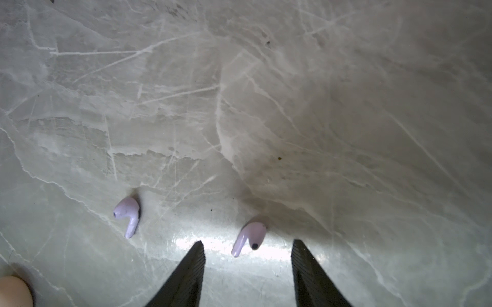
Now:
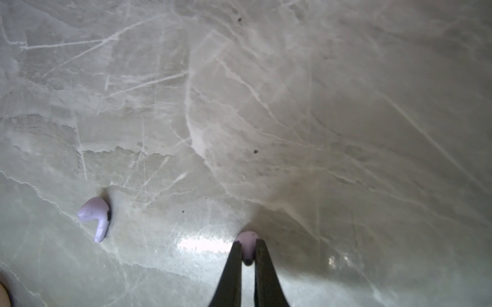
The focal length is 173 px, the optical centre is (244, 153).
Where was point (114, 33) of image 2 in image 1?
[148, 45]
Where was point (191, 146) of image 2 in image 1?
[220, 151]
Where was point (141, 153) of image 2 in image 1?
[172, 156]
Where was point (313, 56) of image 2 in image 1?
[331, 78]
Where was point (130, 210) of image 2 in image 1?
[159, 208]
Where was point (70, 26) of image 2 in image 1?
[103, 36]
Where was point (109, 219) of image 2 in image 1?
[139, 217]
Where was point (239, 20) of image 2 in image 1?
[267, 43]
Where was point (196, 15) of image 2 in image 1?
[228, 35]
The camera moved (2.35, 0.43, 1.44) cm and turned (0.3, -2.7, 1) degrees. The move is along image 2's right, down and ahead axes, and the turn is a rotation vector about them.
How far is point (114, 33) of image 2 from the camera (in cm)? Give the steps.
Same point in image 1: (148, 45)
Lens distortion: small, but non-square pixels can throw off triangulation
Depth ≈ 12.3 cm
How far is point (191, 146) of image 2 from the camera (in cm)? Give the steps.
Same point in image 1: (220, 151)
Lens distortion: small
Corrected for the turn = (220, 151) rotated by (-0.3, 2.7, -1) degrees = (228, 152)
Shift in x = 228 - 191 = 37 px
Pixels from centre = 228 - 244 = -16 px
Depth = (focal length * move right - pixels from centre * move ahead) / shift = (173 * 2.35 - (-16) * 1.44) / 37 = (406.55 - (-23.04)) / 37 = 429.59 / 37 = 11.6 cm
